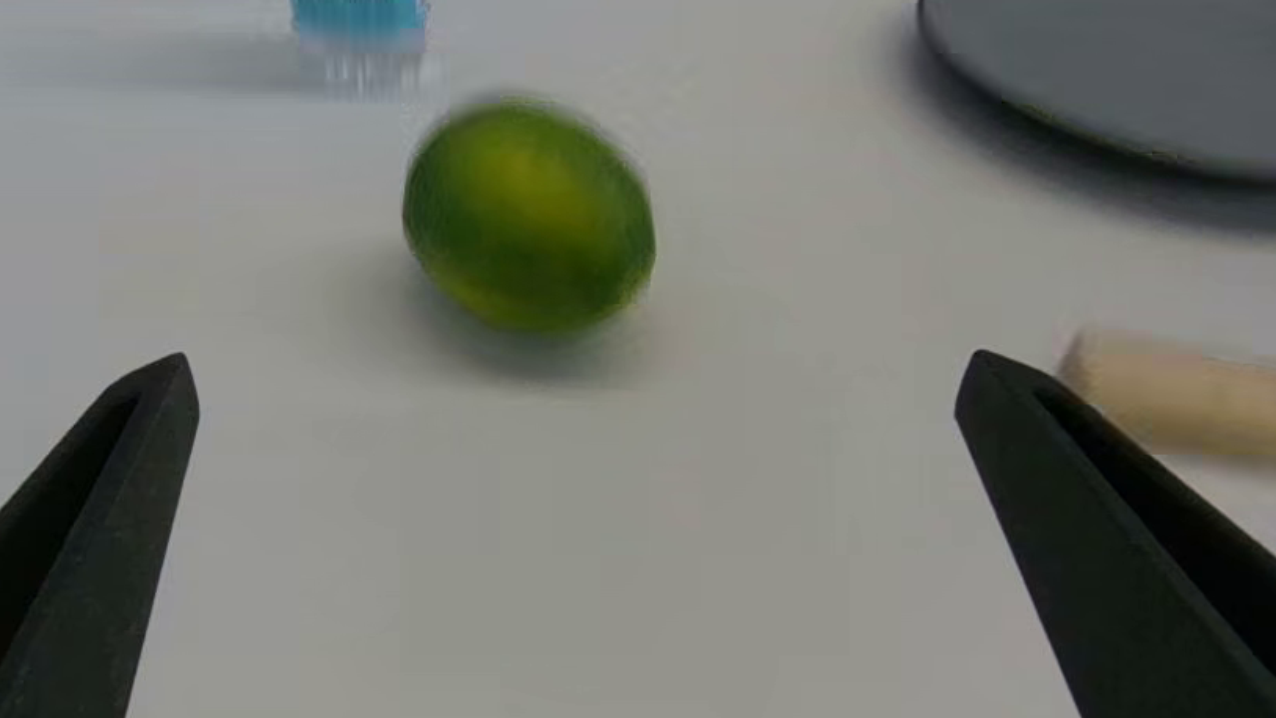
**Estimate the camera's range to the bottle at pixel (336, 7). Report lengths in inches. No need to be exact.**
16 inches

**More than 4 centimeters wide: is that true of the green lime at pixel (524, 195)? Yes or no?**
yes

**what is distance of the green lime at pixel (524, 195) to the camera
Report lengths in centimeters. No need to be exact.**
29 centimeters

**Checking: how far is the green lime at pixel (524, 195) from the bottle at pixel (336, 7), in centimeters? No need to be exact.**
18 centimeters

